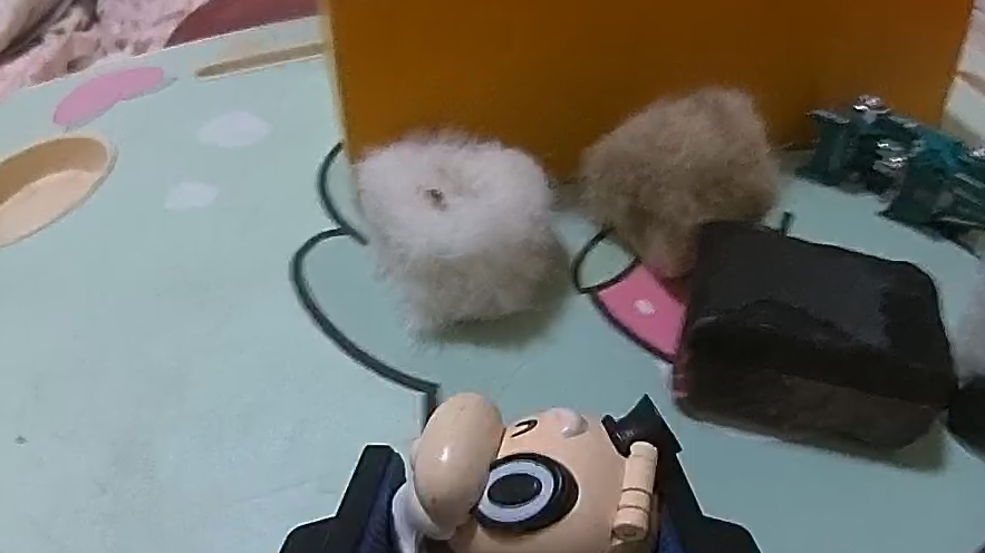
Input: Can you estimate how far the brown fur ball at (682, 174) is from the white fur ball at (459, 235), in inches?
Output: They're about 2.0in apart.
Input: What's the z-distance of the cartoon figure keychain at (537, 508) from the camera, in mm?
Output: 89mm from the camera.
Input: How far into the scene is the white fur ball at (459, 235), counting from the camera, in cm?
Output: 14.6cm from the camera.
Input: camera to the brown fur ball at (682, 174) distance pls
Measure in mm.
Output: It's 146mm away.
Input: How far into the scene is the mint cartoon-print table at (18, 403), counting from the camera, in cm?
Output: The camera is 13.8cm from the mint cartoon-print table at (18, 403).
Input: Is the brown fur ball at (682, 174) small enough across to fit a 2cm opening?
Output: No.
